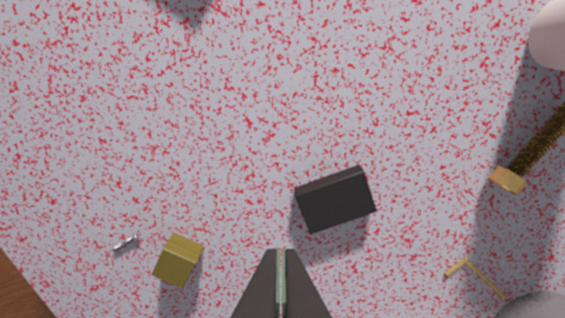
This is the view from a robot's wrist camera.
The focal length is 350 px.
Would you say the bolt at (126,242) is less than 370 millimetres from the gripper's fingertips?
yes
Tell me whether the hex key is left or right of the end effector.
Right.
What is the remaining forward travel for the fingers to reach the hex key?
134 millimetres along the approach axis.
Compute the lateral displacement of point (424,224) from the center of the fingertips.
It comes to 127 millimetres to the right.
